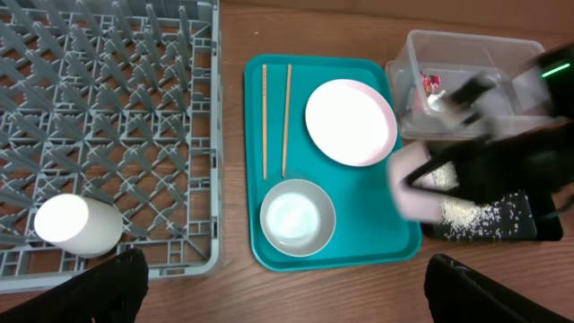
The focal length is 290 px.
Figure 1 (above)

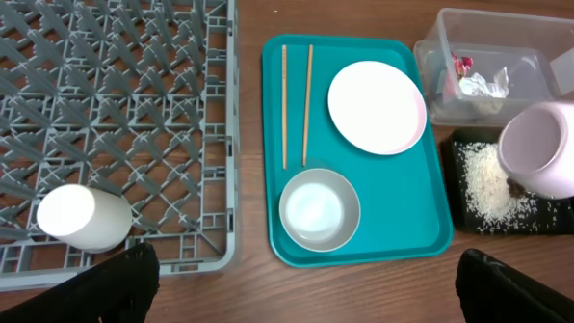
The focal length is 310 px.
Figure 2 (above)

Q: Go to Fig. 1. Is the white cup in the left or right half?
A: left
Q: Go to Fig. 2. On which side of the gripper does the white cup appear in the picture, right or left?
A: left
